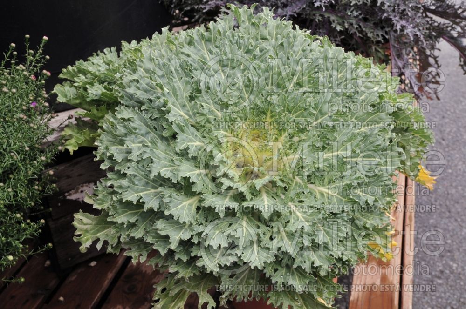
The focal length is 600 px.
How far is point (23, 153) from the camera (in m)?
0.921
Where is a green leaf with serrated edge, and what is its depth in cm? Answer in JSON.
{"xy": [94, 230], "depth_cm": 89.4}
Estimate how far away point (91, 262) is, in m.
1.144
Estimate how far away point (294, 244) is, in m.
0.843
